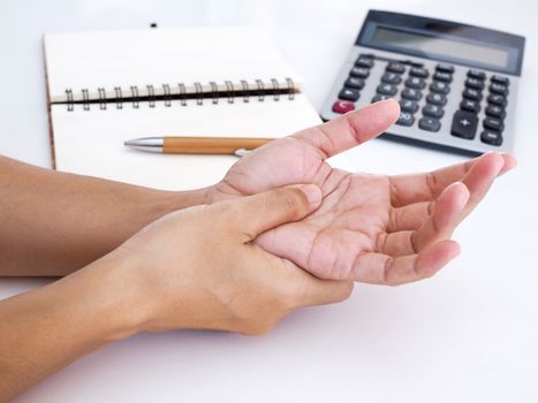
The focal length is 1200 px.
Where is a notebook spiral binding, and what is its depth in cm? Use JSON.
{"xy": [181, 93], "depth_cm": 82.3}
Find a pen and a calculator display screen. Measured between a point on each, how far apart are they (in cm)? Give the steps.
Pen: at (197, 145), depth ≈ 76.5 cm
Calculator display screen: at (440, 46), depth ≈ 90.1 cm
Gap across the image ≈ 19.2 cm
Depth gap = 90.1 - 76.5 = 13.6 cm
Distance = √(gap across the image² + depth gap²) = √(19.2² + 13.6²) = 23.5 cm
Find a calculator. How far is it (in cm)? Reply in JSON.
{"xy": [433, 82], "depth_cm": 85.3}
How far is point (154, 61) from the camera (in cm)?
84.7
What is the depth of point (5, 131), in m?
0.796
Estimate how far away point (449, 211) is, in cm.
60.3
